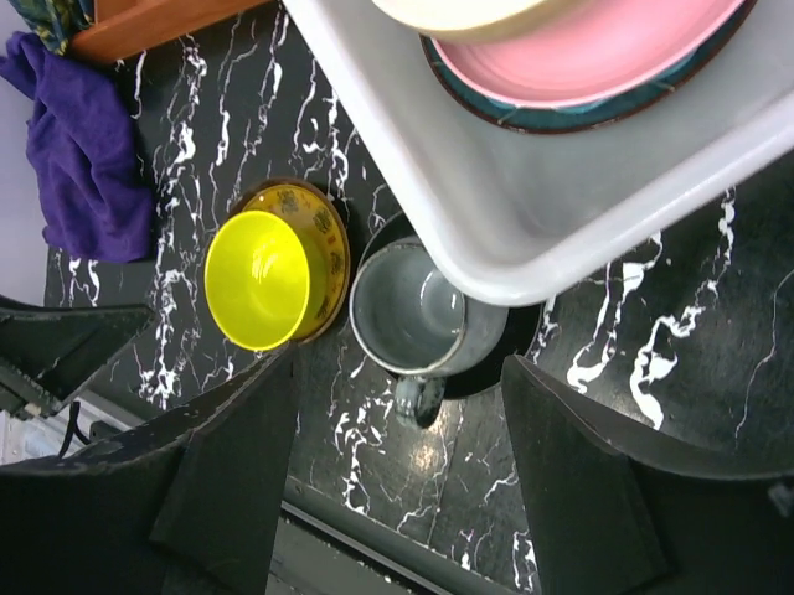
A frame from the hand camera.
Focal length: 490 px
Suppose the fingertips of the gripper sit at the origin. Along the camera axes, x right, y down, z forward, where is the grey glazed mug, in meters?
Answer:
(0.016, 0.000, 0.224)
